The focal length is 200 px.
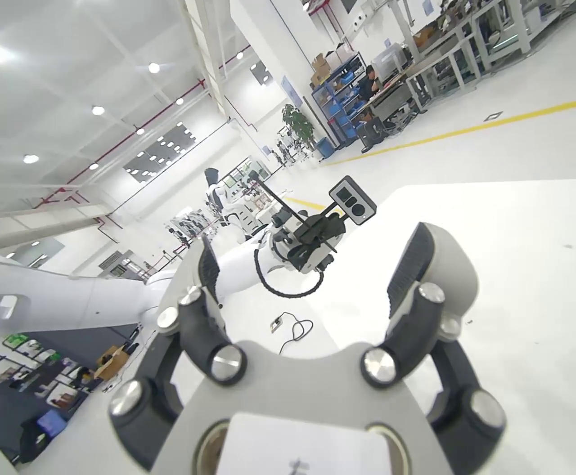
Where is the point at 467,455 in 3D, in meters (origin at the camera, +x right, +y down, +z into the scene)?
(0.043, 0.062, 0.052)

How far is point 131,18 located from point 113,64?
3.584 feet

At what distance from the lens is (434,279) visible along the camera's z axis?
0.257 feet

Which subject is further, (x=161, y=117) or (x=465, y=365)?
(x=161, y=117)

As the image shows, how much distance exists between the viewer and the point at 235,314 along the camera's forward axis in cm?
236.6

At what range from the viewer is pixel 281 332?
5.351ft

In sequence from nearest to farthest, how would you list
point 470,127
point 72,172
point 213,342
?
point 213,342 → point 470,127 → point 72,172

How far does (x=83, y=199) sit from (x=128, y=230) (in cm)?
156.2

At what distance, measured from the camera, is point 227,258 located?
0.39 meters

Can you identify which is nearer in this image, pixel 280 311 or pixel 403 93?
pixel 280 311

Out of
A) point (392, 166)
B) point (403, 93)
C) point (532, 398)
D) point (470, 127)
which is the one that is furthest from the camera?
point (403, 93)

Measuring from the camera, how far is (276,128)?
7.19 m

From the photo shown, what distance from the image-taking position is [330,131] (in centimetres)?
531.1

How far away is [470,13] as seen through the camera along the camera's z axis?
2.69 m

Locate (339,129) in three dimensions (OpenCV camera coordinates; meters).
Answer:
(0.875, -2.408, 5.181)

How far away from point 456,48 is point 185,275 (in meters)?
4.23

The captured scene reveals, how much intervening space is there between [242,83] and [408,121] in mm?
5899

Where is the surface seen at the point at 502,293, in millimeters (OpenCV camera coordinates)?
(340, 123, 346)

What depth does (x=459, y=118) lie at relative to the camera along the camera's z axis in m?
2.48

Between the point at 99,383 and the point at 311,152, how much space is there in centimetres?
656.3

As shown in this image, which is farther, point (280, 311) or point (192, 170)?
point (192, 170)

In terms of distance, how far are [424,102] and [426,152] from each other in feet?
6.94

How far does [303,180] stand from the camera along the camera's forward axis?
5.56 metres
